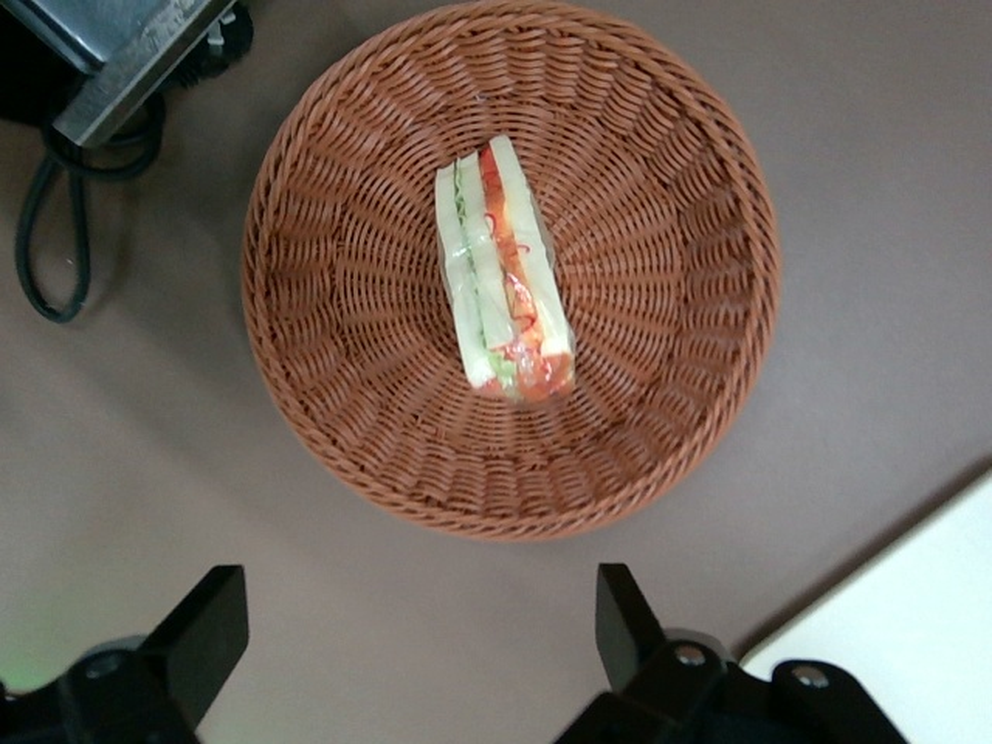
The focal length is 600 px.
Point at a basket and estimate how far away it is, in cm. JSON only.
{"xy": [651, 140], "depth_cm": 33.6}
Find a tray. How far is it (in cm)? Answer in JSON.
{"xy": [916, 606], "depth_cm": 41.9}
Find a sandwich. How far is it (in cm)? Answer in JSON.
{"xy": [499, 272], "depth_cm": 27.9}
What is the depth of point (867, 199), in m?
0.36
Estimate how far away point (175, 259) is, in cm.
39.0
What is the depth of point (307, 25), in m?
0.35
